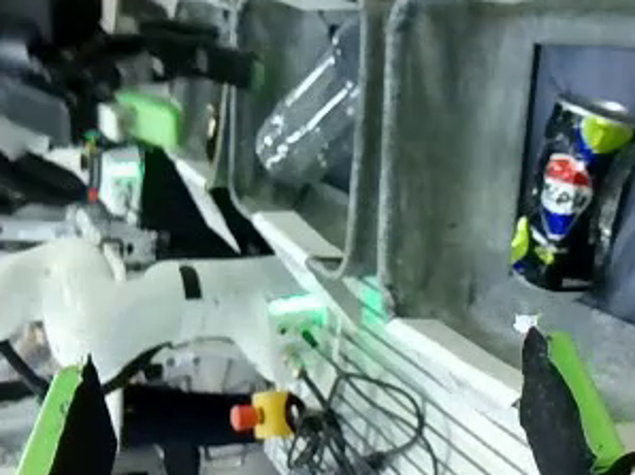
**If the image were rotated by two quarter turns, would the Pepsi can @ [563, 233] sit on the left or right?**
Left.

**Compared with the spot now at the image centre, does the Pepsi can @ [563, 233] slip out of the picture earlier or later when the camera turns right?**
Later.

